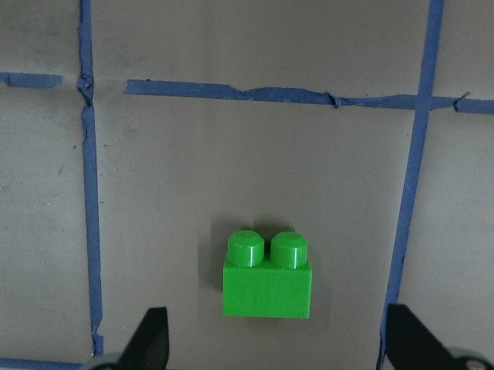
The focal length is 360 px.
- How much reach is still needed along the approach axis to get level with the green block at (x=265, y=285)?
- 9.1 cm.
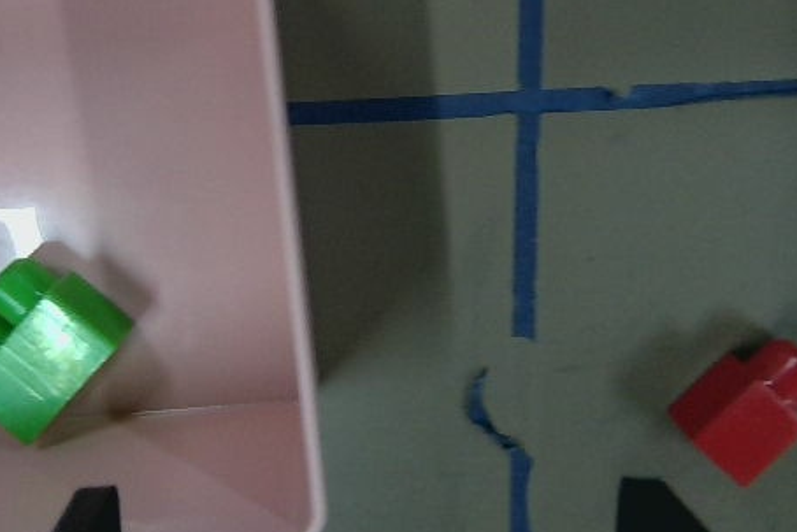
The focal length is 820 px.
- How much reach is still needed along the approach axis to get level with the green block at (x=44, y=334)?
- 18.3 cm.
